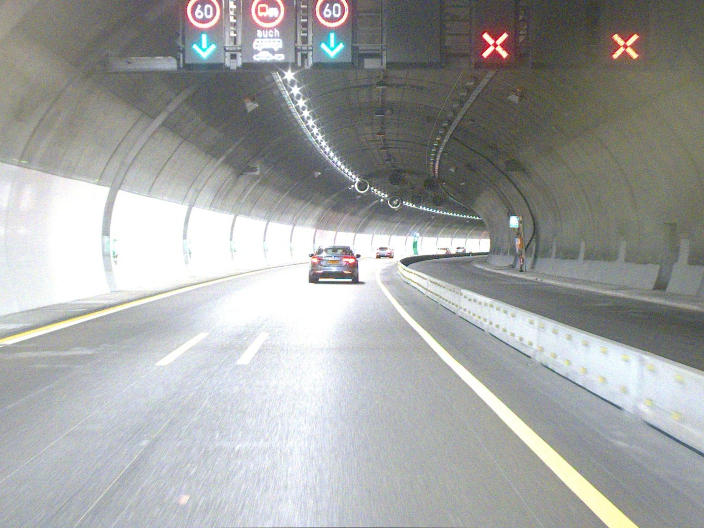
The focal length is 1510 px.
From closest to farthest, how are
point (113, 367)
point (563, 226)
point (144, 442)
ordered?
point (144, 442)
point (113, 367)
point (563, 226)

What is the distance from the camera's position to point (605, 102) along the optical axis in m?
47.1

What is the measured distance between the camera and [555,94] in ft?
170

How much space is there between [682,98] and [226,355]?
888 inches

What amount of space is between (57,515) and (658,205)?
4285 cm

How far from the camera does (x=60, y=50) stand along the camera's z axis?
2752cm

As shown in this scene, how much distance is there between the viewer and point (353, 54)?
1232 inches

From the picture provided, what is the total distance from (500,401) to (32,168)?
19.0m

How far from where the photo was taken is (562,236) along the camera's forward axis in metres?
76.3

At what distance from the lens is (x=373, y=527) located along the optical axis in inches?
317

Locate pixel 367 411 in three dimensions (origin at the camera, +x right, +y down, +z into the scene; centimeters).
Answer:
(14, 130, 1337)

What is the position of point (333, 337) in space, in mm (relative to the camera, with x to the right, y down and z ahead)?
(-285, 1143, 23499)

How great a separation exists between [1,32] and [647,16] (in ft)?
45.8

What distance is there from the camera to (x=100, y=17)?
92.2ft

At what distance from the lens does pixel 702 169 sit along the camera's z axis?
4192 cm

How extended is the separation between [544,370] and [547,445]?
6.58m

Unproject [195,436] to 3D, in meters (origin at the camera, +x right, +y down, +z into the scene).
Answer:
(-1.22, 1.34, 11.75)

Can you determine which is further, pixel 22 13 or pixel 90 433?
pixel 22 13

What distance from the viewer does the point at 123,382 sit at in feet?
52.3

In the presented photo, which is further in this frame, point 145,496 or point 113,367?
point 113,367

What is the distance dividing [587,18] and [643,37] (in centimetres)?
122

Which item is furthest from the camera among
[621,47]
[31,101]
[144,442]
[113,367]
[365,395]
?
[621,47]
